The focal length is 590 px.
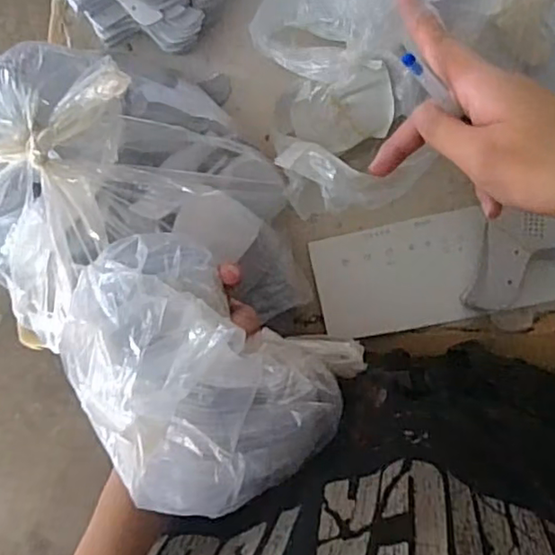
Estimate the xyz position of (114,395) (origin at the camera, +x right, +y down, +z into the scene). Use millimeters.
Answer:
(-79, 54, 300)

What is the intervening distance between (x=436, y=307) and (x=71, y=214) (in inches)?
13.35

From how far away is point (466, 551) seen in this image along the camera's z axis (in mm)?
267

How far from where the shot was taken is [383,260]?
22.39 inches

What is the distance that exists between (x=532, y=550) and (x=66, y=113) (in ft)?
1.219

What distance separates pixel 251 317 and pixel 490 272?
229mm

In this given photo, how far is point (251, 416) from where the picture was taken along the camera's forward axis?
1.118 feet

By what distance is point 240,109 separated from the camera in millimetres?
576

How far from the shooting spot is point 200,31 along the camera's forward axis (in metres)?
0.544

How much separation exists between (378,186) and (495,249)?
172 millimetres

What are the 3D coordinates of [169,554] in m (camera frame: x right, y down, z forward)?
(-0.058, 0.146, 0.350)

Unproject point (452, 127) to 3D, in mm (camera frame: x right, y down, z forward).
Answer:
(96, -84, 312)

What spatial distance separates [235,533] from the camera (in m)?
0.346

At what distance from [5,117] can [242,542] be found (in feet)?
1.038

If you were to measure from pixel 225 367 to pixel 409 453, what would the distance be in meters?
0.101

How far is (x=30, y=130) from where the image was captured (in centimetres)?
41.3

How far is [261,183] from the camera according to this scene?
499mm

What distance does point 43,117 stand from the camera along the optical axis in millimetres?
417

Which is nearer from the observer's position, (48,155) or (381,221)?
(48,155)
